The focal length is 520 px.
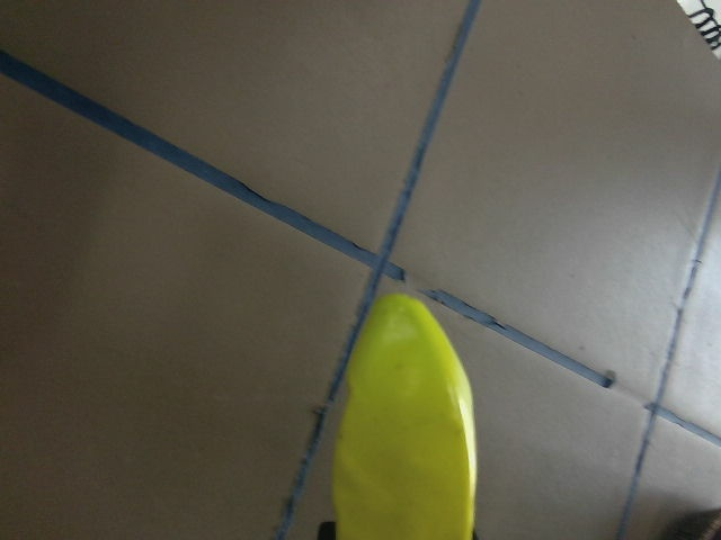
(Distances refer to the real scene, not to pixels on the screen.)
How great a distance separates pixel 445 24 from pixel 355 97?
9.4 cm

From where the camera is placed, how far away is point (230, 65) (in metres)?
0.309

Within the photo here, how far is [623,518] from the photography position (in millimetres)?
460

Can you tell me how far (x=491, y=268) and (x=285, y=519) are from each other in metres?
0.225

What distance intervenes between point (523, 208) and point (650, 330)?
0.182 metres

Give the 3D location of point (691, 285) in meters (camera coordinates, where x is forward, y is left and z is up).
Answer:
(0.499, -0.315, -0.012)

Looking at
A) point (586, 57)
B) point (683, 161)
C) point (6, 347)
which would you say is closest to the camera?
point (6, 347)

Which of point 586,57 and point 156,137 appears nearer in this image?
point 156,137

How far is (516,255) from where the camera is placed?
405mm

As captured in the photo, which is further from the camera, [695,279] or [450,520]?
[695,279]

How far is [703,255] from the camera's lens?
50.6 cm

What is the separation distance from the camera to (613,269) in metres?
0.452

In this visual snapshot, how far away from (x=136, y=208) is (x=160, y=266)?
3.4 cm

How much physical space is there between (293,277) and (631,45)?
14.54 inches

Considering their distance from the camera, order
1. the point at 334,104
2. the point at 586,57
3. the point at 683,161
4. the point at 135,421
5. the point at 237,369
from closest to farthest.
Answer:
the point at 135,421
the point at 237,369
the point at 334,104
the point at 586,57
the point at 683,161

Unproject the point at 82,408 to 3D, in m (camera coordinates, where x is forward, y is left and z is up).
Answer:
(0.279, 0.148, -0.073)

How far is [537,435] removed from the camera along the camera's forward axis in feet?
1.367

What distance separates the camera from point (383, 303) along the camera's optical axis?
0.527ft

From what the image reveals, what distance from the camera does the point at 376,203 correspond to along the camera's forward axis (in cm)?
35.2

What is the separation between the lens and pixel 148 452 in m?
0.293

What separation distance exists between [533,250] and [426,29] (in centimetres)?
18.3

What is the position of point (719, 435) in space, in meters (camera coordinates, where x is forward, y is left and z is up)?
(0.520, -0.358, -0.163)

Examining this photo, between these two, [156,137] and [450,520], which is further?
[156,137]
